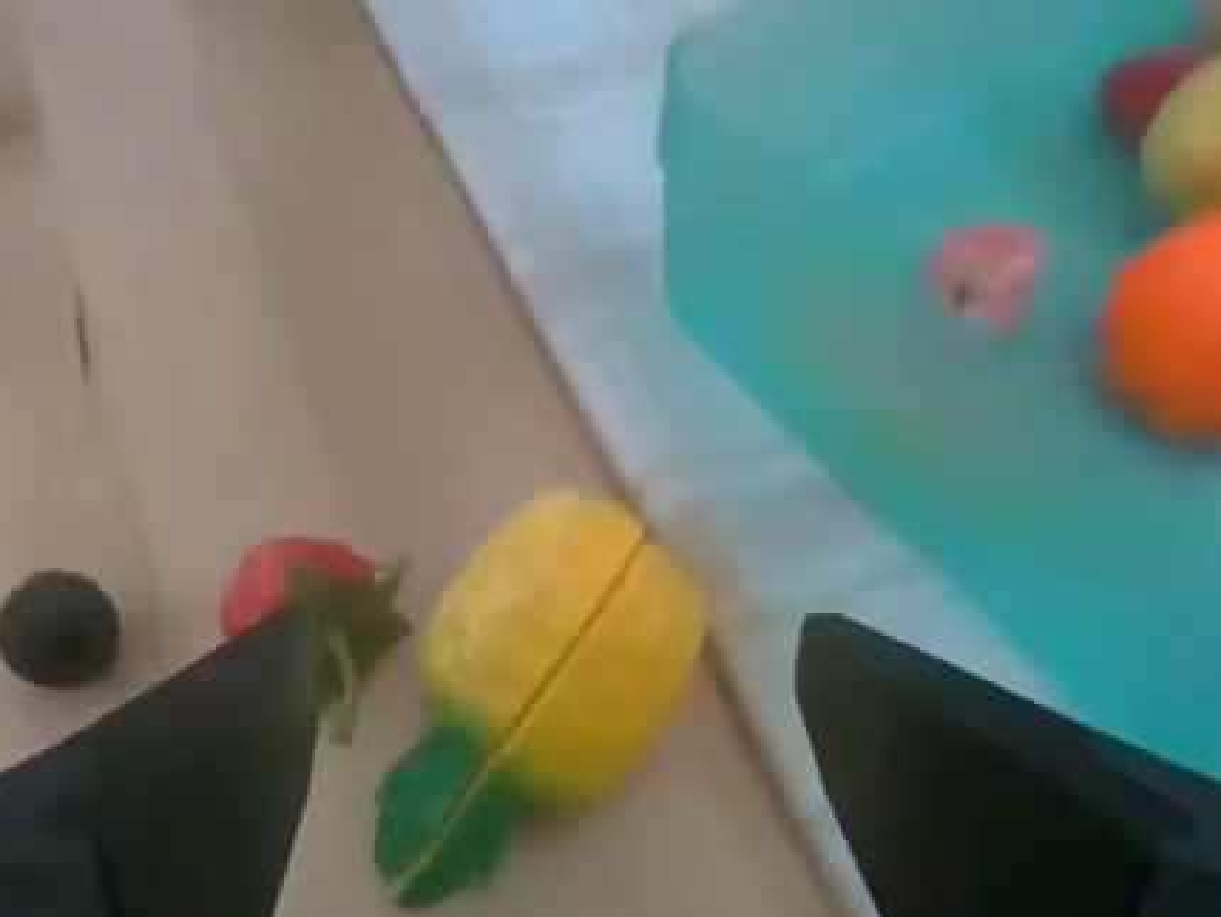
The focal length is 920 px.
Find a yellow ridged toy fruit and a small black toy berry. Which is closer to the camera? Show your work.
Yellow ridged toy fruit: at (566, 620), depth ≈ 15.8 cm
Small black toy berry: at (55, 620), depth ≈ 18.4 cm
Depths: 15.8 < 18.4
Closer to the camera: yellow ridged toy fruit
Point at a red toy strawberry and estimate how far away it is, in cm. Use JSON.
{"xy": [308, 572], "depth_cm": 18.2}
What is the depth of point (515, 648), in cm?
16.0
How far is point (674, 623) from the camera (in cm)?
16.3
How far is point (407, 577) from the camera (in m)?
0.205
